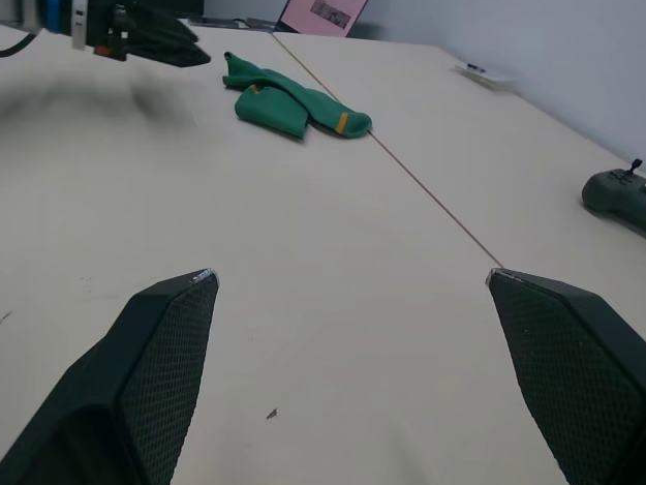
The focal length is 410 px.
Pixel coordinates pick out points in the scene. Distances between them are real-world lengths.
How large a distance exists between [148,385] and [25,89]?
16.78 inches

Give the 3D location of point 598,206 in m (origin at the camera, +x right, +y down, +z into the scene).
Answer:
(0.290, -0.038, 0.421)

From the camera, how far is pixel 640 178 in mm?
426

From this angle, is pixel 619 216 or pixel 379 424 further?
pixel 619 216

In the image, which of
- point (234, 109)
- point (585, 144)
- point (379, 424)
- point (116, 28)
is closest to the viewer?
point (379, 424)

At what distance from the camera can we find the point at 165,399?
70mm

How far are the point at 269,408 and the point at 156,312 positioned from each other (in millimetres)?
143

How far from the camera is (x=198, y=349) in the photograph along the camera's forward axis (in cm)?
8.9

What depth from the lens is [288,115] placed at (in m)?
0.418

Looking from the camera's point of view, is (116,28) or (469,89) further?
(469,89)

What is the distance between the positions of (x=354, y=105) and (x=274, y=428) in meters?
0.422

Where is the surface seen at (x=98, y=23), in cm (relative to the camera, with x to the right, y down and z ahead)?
(-17.4, -17.0, 30.8)

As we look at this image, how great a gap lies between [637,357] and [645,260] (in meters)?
0.408

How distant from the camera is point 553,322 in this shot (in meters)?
0.075

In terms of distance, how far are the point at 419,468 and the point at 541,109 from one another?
695 mm

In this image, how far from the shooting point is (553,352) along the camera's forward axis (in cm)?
7.6

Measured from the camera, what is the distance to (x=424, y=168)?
43.0 centimetres

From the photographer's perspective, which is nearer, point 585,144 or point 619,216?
point 619,216

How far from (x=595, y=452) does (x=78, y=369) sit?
8.3cm

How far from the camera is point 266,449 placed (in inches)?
6.97

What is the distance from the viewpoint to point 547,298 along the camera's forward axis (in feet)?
0.253

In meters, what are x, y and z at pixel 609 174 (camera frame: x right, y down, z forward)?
(0.303, -0.072, 0.423)

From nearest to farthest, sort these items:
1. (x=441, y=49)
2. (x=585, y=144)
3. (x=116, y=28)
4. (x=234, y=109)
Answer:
(x=116, y=28) < (x=234, y=109) < (x=585, y=144) < (x=441, y=49)
